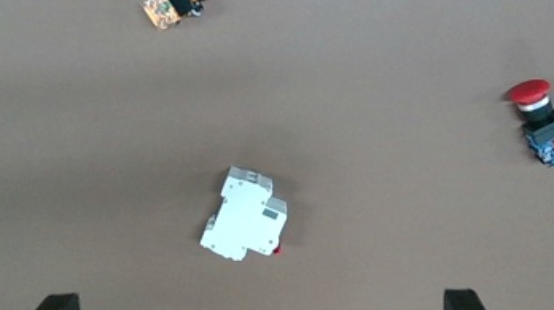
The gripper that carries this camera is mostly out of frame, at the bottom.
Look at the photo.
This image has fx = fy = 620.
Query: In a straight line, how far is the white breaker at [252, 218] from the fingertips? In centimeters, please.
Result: 41.9
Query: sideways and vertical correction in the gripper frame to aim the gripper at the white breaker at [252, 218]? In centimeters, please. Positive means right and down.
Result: [-3.3, 11.8]
